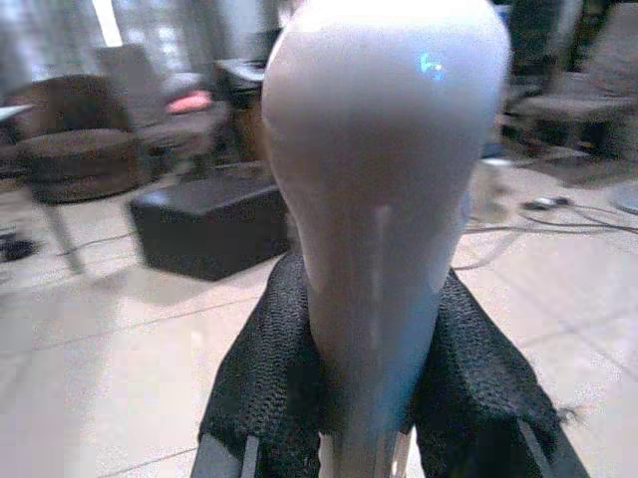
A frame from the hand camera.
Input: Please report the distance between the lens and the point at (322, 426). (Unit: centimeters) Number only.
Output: 7
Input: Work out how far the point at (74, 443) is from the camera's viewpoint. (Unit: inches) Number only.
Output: 37
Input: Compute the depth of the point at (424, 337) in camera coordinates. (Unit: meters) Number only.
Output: 0.06
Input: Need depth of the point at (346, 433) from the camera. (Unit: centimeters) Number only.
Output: 7
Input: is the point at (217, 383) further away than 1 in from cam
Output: yes
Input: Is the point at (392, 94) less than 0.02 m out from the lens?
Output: no
